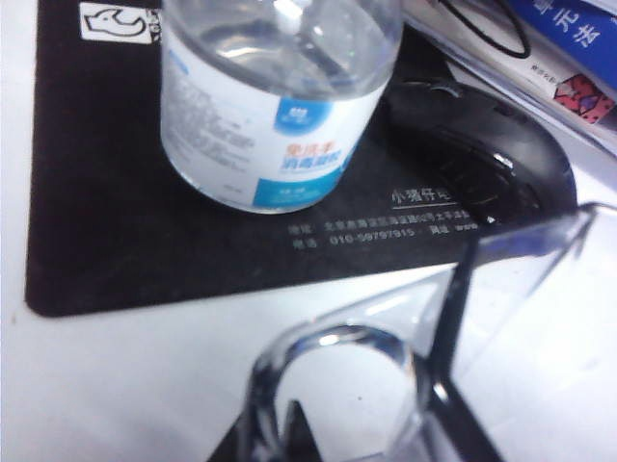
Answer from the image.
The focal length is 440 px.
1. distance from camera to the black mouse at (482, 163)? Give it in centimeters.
21.6 centimeters
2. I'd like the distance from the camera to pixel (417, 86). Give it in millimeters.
239 millimeters
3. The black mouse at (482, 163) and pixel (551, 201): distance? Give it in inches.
1.6 inches
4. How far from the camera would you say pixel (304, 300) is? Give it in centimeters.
17.0 centimeters
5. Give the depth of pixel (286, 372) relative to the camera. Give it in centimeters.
15.2 centimeters
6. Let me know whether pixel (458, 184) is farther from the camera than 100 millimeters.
yes
